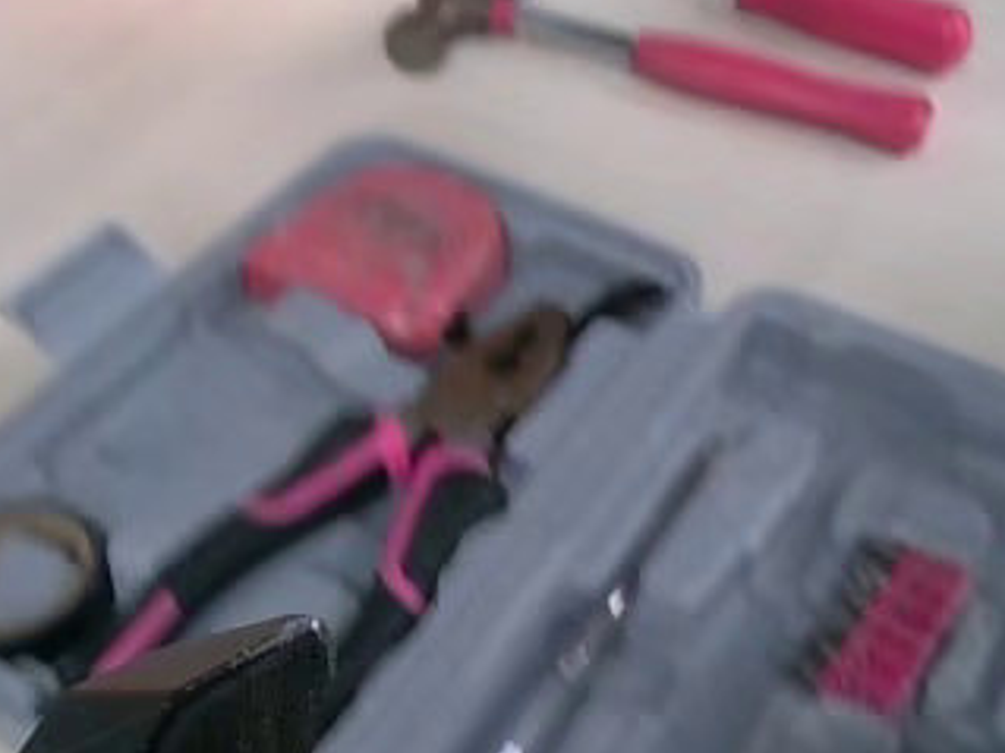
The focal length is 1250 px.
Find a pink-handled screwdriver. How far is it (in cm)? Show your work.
Location: (886, 121)
Edge pixels: (490, 21), (928, 128)
Size in pixels = sqrt((928 - 490)^2 + (128 - 21)^2) = 451 px
Real size: about 15.8 cm
Distance from the camera = focal length * real size / size in pixels = 1250 * 15.8 / 451 = 43.8 cm
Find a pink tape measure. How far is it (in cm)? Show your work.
Location: (398, 247)
Edge pixels: (298, 214), (495, 290)
Size in pixels = sqrt((495 - 298)^2 + (290 - 214)^2) = 211 px
Real size: about 6.0 cm
Distance from the camera = focal length * real size / size in pixels = 1250 * 6.0 / 211 = 35.5 cm
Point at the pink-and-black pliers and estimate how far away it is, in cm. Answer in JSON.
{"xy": [433, 452], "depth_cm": 29.8}
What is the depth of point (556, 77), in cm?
43.0
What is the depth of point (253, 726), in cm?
8.5
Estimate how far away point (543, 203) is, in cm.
35.6
